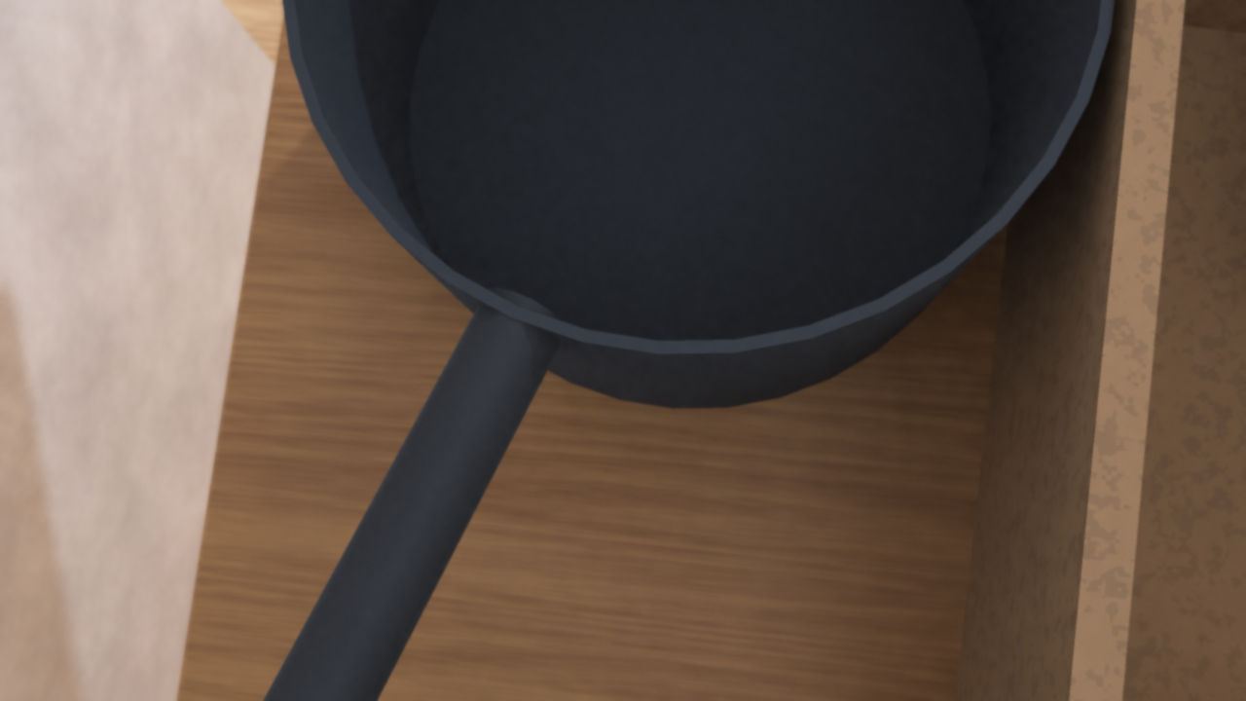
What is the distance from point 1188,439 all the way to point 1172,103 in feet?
0.46

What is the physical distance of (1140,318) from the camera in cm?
28.1

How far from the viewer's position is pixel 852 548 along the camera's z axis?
0.39 meters

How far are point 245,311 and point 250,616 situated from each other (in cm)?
9.8

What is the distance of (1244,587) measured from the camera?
38.2 cm

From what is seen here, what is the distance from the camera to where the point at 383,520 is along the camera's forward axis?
0.28m

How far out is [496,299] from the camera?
0.972ft

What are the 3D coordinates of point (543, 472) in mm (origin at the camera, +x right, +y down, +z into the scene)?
(-25, 38, 404)

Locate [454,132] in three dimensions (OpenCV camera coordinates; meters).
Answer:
(-0.055, -0.071, 0.422)

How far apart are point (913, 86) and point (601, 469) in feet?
0.52

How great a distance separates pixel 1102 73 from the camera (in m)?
0.32

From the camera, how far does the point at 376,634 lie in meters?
0.27

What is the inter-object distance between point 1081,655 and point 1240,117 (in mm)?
218

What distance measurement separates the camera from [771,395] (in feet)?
1.29

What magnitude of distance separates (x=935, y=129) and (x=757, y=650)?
6.82 inches

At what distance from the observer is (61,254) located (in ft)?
2.18

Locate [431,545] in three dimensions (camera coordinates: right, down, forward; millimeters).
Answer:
(-42, 42, 280)

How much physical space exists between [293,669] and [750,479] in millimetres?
171
